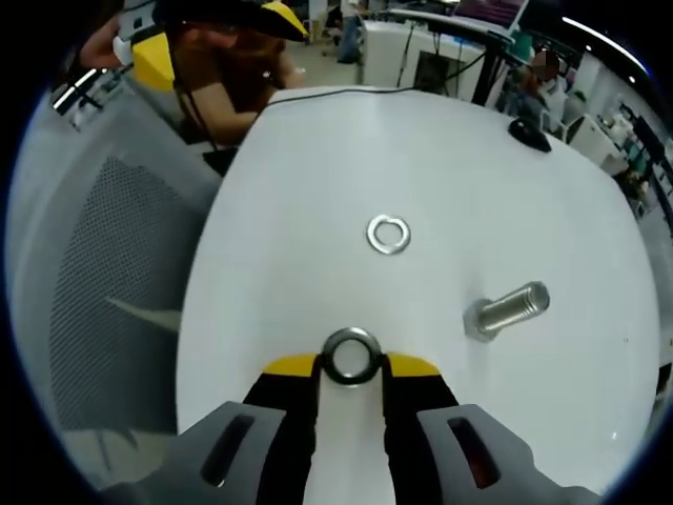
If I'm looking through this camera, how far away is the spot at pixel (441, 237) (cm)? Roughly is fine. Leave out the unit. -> 17
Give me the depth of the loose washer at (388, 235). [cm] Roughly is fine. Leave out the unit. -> 17
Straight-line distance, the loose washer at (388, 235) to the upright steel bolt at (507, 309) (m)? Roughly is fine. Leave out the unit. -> 0.11
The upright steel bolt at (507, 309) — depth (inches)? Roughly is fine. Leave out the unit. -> 4
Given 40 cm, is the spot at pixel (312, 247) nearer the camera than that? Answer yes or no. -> yes
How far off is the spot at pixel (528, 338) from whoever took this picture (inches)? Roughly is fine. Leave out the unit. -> 5
